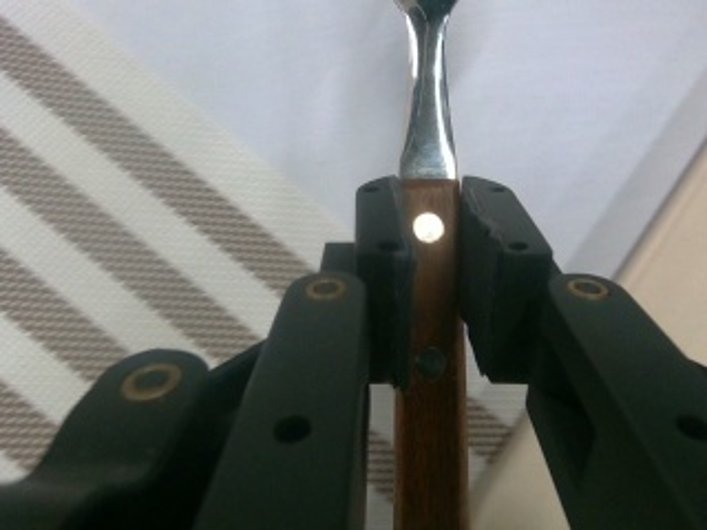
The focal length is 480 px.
Question: what is distance of pixel x=272, y=40 to the camera
Answer in a sentence.
Answer: The depth at pixel x=272, y=40 is 5.8 inches.

Question: How far does the camera sit from the wooden handle at x=429, y=365? Answer in a sentence.
Answer: The z-distance from the camera to the wooden handle at x=429, y=365 is 3.8 inches.

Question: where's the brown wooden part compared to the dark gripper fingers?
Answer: between them

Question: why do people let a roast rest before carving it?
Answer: resting helps the meat hold on to its juices when it's cut.

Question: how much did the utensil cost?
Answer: can't tell from the photo

Question: between pixel x=469, y=40 and pixel x=138, y=319 which is further from camera
Answer in a sentence.
Answer: Ranking pixel x=469, y=40 and pixel x=138, y=319 by depth, the farther comes out as pixel x=469, y=40.

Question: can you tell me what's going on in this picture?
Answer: a dark gripper is holding a metal utensil by its wooden handle, with a striped brown and white mat and a plain white surface behind it.

